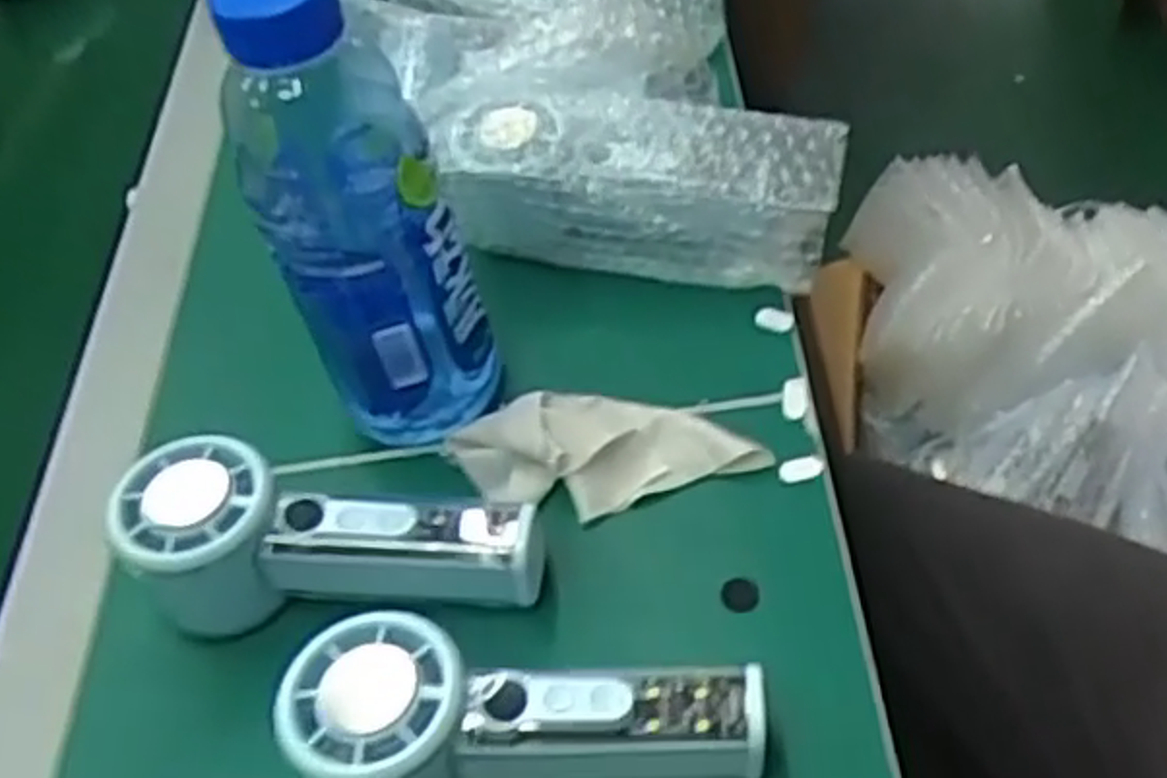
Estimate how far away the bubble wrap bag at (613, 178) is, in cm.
56.5
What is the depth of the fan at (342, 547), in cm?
45.0
